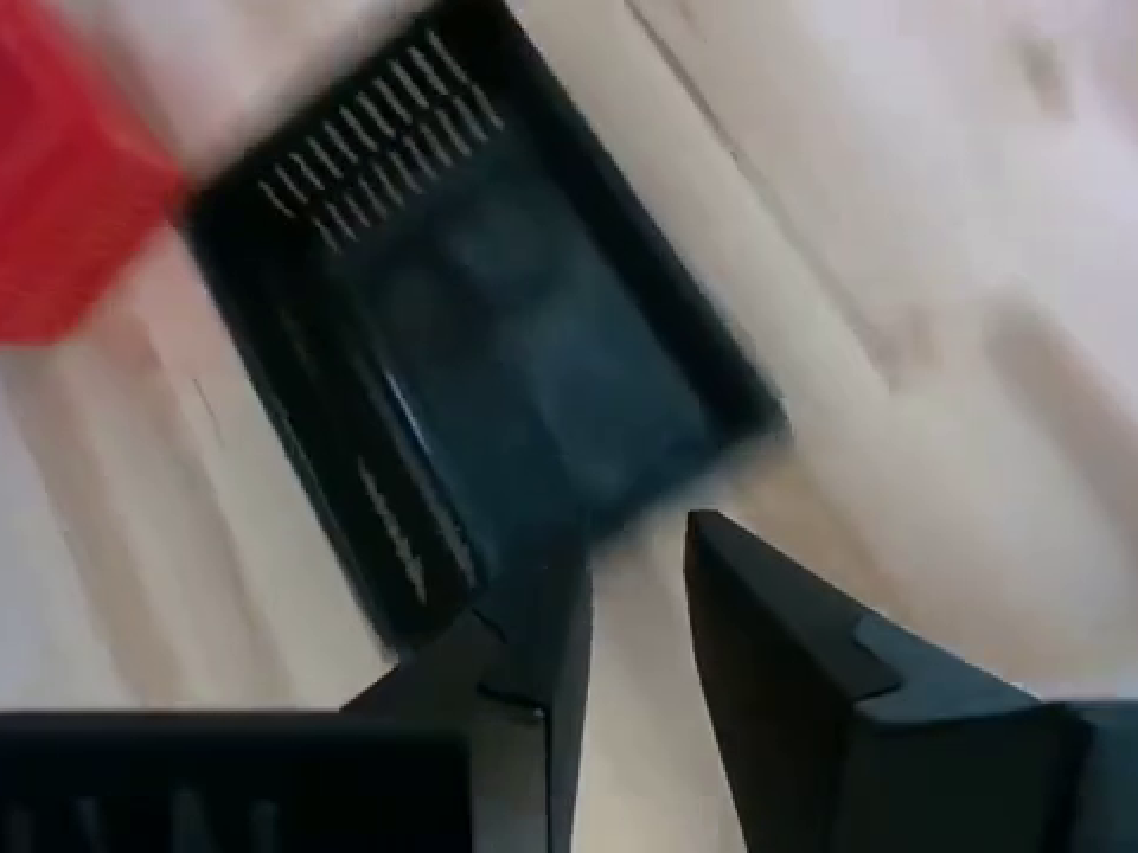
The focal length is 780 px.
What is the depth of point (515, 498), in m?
0.250
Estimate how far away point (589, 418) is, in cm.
24.6
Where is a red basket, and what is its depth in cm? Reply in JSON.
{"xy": [3, 181], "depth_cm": 23.7}
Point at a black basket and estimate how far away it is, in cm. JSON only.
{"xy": [508, 382], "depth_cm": 25.6}
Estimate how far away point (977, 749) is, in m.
0.043
